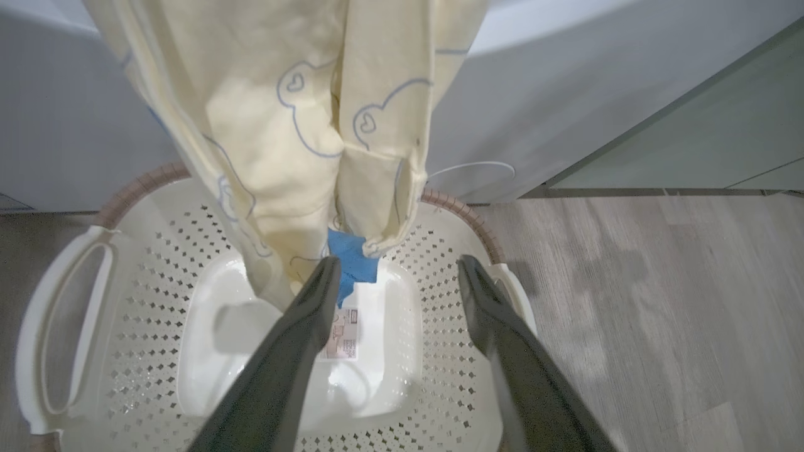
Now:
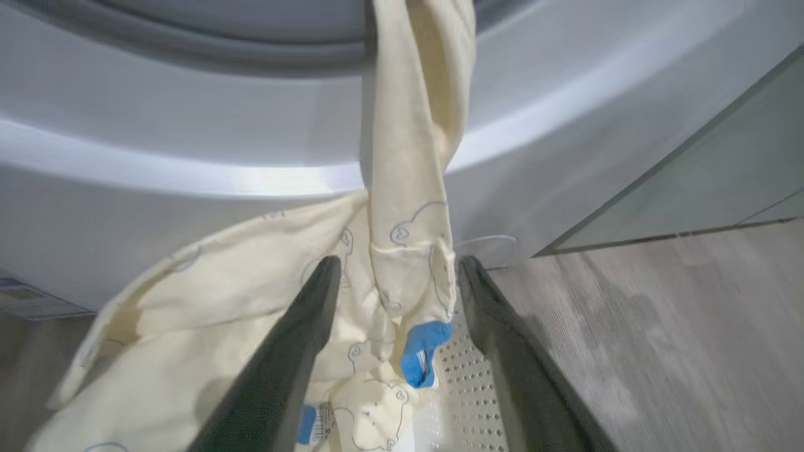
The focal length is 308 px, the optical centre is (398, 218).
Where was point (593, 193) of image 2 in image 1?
[603, 125]
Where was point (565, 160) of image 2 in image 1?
[588, 72]
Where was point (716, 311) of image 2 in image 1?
[688, 269]
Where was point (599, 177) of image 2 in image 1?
[616, 103]
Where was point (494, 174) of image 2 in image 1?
[507, 77]
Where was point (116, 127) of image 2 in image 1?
out of view
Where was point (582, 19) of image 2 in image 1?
out of view
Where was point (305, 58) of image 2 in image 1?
out of view
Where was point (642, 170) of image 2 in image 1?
[661, 102]
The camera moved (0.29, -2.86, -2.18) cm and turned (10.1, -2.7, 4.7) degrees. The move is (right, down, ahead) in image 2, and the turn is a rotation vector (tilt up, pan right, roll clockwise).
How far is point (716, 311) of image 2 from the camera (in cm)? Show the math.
Same point in image 1: (688, 269)
Lens distortion: too large to triangulate
Estimated depth ≈ 56.8 cm
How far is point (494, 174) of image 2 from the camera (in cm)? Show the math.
Same point in image 1: (507, 77)
Lens distortion: small
Without the rotation = (507, 77) rotated by (-10.1, 2.7, -4.7) degrees = (507, 128)
Disparity in y = 128 - 174 = -46 px
Pixels from centre = 128 - 218 = -90 px
Depth = (focal length * move down - pixels from centre * move ahead) / disparity = (308 * (-2.86) - (-90) * (-2.18)) / (-46) = (-880.88 - 196.2) / (-46) = -1077.08 / (-46) = 23.4 cm
